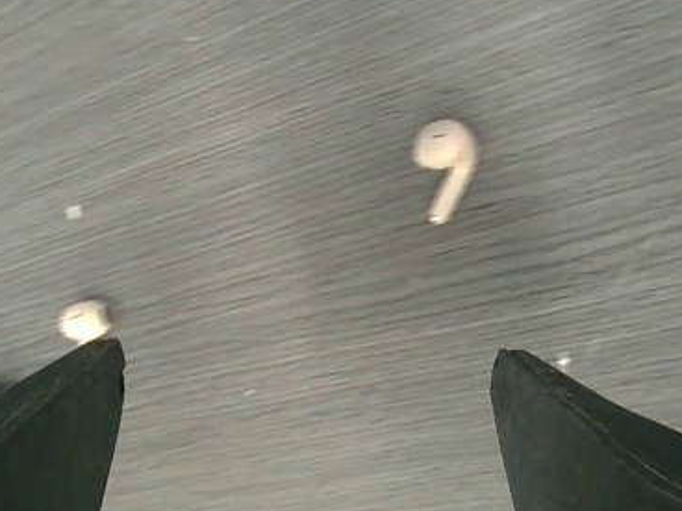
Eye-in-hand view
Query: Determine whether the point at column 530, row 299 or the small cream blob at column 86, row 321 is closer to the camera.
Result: point at column 530, row 299
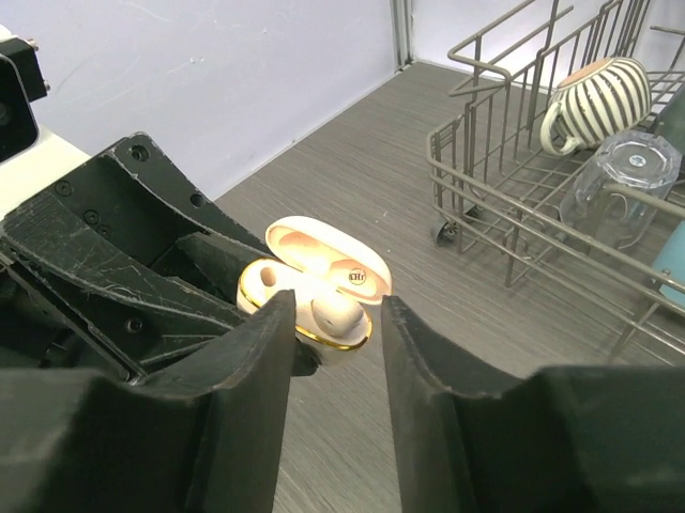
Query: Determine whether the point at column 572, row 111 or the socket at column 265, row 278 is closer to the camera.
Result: socket at column 265, row 278
